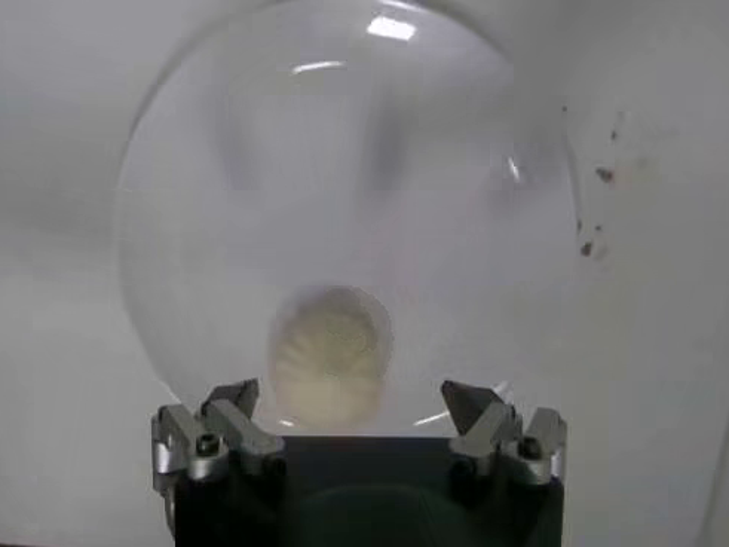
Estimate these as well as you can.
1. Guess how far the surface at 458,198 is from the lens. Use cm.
~35.5 cm
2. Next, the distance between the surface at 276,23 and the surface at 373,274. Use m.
~0.177 m
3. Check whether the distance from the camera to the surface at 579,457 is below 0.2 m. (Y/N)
N
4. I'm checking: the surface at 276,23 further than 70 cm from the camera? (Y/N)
N
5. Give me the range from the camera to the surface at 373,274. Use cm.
~35.2 cm
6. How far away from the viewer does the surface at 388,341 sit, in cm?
~35.9 cm
